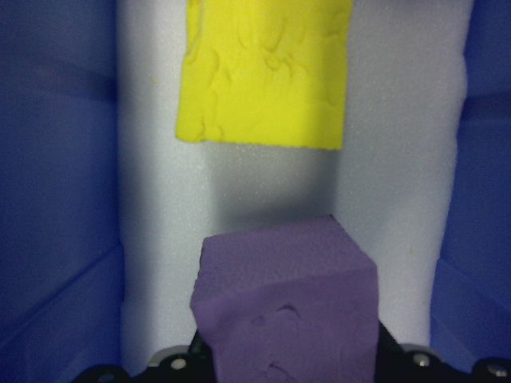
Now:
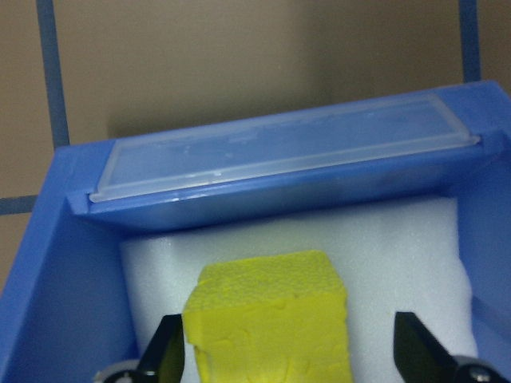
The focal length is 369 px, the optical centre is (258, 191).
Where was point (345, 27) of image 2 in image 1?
out of view
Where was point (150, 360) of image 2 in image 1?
on the gripper
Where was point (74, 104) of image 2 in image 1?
out of view
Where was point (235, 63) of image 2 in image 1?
out of view
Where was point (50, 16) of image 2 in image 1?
out of view
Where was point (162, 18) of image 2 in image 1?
out of view
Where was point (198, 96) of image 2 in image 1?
out of view
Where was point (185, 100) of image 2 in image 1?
out of view
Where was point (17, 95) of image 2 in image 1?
out of view
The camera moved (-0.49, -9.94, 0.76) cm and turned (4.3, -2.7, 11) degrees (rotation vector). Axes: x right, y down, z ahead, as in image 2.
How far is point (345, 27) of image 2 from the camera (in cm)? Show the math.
Same point in image 1: out of view, so can't triangulate
Depth ≈ 21.1 cm
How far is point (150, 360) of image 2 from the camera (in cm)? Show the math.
Same point in image 1: it moves with the camera, so can't triangulate
Depth ≈ 11.2 cm
